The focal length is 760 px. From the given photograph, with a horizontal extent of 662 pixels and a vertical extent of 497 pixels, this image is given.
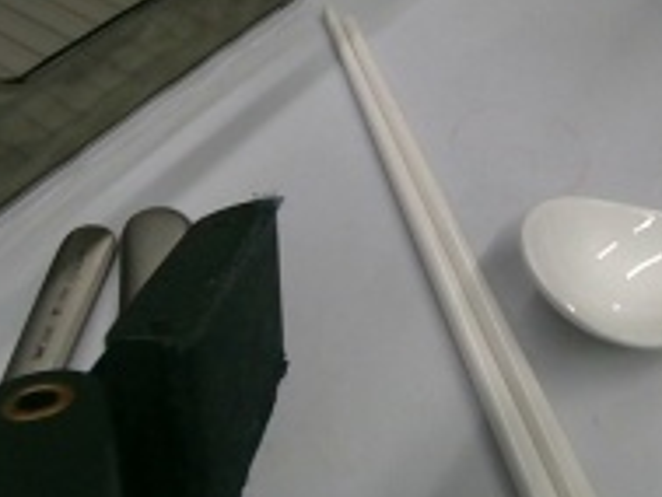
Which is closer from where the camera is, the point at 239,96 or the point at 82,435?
the point at 82,435

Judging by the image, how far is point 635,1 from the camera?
10.18 inches

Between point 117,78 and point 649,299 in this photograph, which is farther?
point 117,78

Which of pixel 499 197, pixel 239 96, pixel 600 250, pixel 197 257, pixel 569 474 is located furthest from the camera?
pixel 239 96

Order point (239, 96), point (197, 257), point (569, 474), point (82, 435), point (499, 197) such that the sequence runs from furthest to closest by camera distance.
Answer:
point (239, 96), point (499, 197), point (569, 474), point (197, 257), point (82, 435)

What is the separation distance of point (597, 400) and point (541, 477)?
0.076 feet

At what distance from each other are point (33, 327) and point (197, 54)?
0.312 ft

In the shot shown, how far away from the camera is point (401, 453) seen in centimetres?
15.9

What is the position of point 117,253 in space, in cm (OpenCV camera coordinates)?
(-5.0, 0.1, 18.8)

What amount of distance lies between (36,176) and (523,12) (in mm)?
163

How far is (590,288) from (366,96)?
94 mm

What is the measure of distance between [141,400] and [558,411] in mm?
115

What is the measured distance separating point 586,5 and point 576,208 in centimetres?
11.4

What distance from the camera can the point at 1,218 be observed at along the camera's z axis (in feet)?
0.65

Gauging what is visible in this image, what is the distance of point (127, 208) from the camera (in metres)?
0.20

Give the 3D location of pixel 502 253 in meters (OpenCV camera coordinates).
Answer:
(0.044, 0.001, 0.190)

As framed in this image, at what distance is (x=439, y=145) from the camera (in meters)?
0.21

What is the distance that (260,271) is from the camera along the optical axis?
0.09 m

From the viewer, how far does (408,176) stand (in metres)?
0.20

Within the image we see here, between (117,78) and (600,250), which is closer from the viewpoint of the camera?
(600,250)

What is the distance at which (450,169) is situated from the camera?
0.680 feet

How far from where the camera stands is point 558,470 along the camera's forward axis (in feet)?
0.50

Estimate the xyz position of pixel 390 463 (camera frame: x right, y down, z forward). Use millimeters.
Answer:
(13, 44, 158)
